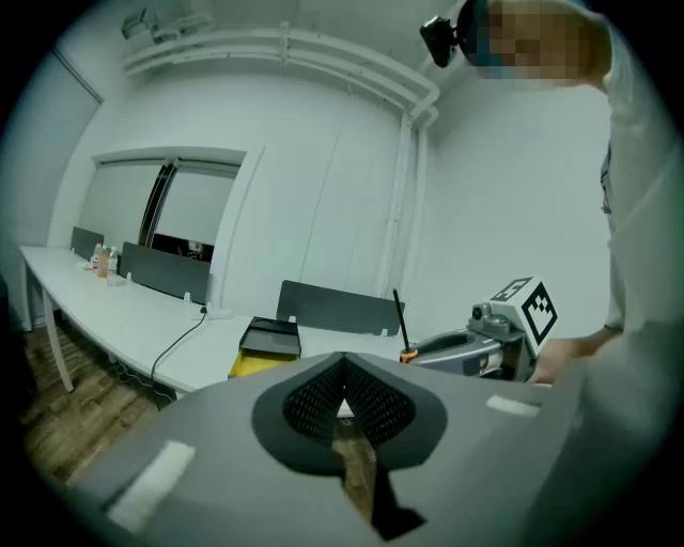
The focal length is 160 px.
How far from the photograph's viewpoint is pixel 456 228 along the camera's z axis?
950 mm

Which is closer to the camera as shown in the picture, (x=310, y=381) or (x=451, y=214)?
(x=310, y=381)

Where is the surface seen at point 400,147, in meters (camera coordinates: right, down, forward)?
(0.490, -1.058, 1.121)

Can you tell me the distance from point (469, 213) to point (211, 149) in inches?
72.67

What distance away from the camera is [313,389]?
6.7 cm

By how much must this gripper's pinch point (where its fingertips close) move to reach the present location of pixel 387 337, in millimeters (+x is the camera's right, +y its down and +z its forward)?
(294, 378, 907)

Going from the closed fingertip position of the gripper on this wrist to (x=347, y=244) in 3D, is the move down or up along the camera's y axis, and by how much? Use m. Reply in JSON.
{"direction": "up", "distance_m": 0.247}

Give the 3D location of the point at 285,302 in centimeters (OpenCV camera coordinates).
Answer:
(-31.4, 16.8, 86.4)

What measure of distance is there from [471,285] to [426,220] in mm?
599

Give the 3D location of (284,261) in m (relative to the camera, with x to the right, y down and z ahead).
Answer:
(-0.356, -0.072, 0.967)

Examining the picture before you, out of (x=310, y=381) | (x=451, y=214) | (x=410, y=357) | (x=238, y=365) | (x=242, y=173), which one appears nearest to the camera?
(x=310, y=381)

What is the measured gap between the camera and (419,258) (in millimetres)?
1096

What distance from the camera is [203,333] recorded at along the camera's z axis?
19.87 inches

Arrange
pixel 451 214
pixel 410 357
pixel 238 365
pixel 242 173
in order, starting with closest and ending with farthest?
pixel 410 357 → pixel 238 365 → pixel 242 173 → pixel 451 214

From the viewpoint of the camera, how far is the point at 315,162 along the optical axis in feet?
3.290

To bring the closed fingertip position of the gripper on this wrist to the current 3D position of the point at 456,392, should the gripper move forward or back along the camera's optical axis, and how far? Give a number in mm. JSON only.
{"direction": "back", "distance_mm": 65}

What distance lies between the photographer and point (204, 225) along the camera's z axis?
96.2 centimetres

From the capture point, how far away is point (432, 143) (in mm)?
1236

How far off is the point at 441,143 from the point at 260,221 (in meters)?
1.792

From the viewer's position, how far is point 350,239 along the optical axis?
1.076 meters

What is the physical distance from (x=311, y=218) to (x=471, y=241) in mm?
1029

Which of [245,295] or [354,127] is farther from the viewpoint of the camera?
[354,127]

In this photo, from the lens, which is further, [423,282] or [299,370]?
[423,282]

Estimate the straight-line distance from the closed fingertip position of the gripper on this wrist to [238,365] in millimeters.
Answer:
491

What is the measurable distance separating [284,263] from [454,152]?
5.454ft

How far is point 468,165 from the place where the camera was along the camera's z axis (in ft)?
2.968

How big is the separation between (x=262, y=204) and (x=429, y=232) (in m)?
1.197
